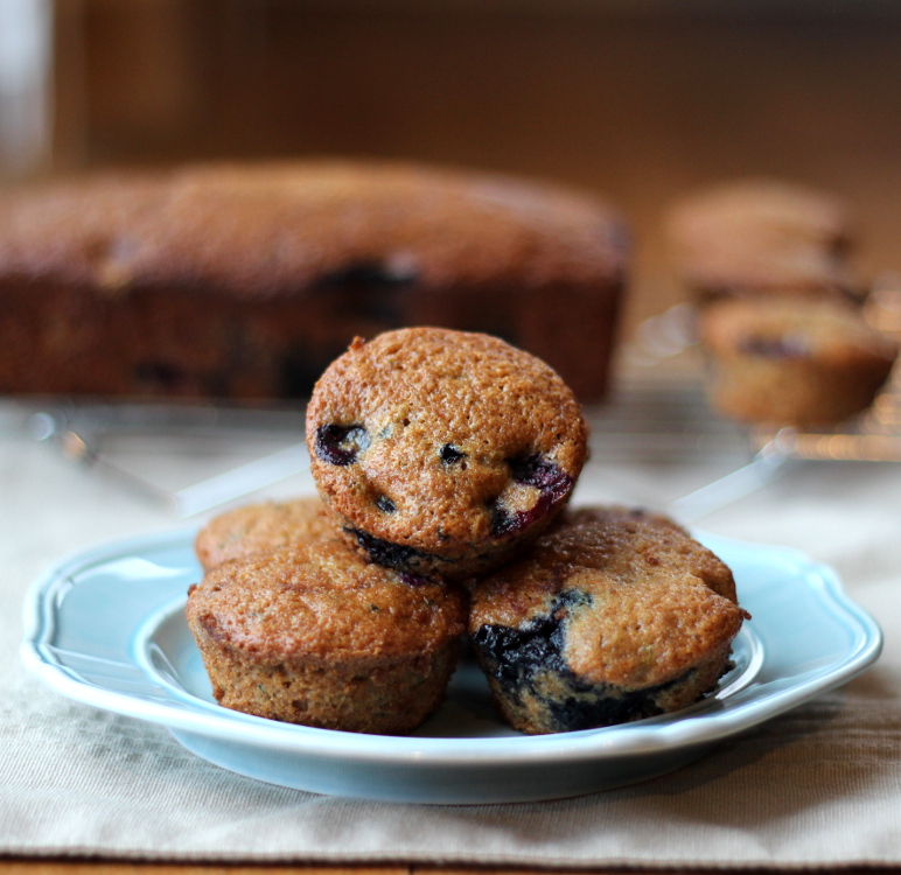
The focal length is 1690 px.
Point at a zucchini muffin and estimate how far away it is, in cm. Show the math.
Location: (327, 638)
Opposite edges: (187, 615), (455, 657)
Span in pixels = √((455 - 187)² + (657 - 615)²) = 271 px
Physical span ≈ 6.6 cm
Depth = focal length · physical span / span in pixels = 1690 · 6.6 / 271 = 41.2 cm
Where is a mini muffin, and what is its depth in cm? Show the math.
Location: (442, 449)
Opposite edges: (307, 435), (582, 463)
Span in pixels = √((582 - 307)² + (463 - 435)²) = 276 px
Physical span ≈ 6.8 cm
Depth = focal length · physical span / span in pixels = 1690 · 6.8 / 276 = 41.6 cm
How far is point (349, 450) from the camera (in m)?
0.417
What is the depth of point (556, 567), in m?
0.419
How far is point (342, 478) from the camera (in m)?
0.410
